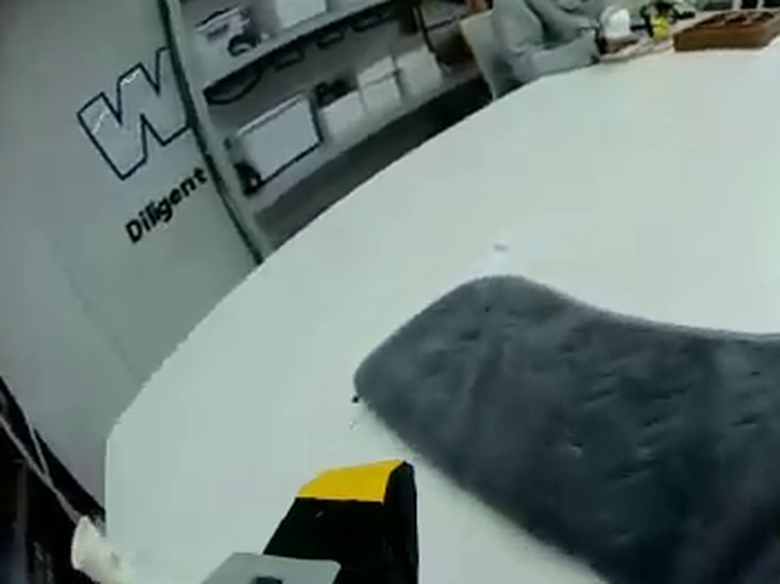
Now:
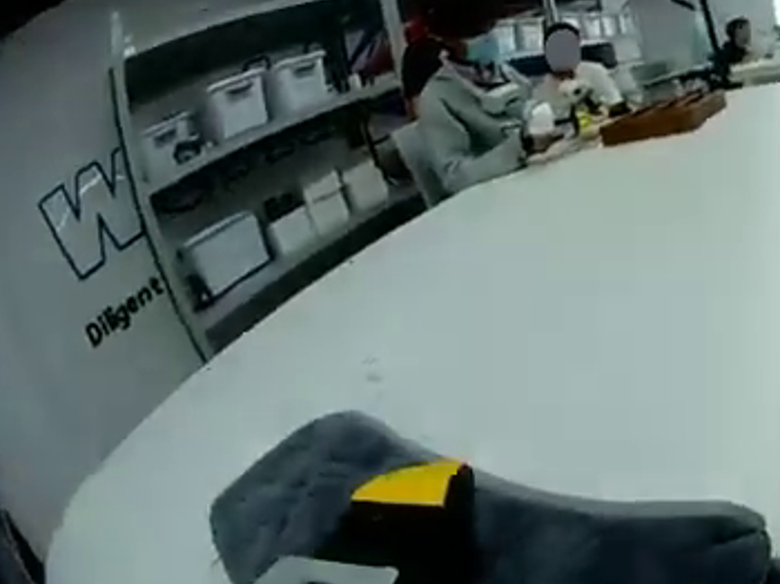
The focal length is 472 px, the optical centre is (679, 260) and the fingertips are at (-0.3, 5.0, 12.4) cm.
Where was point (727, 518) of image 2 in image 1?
out of view
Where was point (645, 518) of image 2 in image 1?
[777, 341]
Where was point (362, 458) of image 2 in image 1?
[536, 311]
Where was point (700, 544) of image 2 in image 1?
out of view
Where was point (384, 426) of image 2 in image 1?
[542, 285]
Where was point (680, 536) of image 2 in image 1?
out of view
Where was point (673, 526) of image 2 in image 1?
out of view
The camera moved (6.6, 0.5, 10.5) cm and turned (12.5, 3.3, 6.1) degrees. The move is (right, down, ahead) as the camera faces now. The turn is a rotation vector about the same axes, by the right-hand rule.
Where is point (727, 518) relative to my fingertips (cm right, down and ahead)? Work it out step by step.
Match in image 1: out of view, so can't triangulate
Estimated depth ≈ 13.9 cm
Right of the camera ≈ 1.6 cm
Down from the camera ≈ 8.5 cm
Offset = (right, down, depth) - fingertips = (1.6, 8.5, 13.9) - (-0.3, 5.0, 12.4) = (1.9, 3.5, 1.5) cm
Between the fingers? no
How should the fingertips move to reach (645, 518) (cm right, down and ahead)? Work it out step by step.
Match in image 1: (777, 341)
Lens distortion: too large to triangulate
Estimated depth ≈ 14.8 cm
Right of the camera ≈ -1.2 cm
Down from the camera ≈ 9.1 cm
Offset = (right, down, depth) - fingertips = (-1.2, 9.1, 14.8) - (-0.3, 5.0, 12.4) = (-0.9, 4.1, 2.4) cm
Between the fingers? no
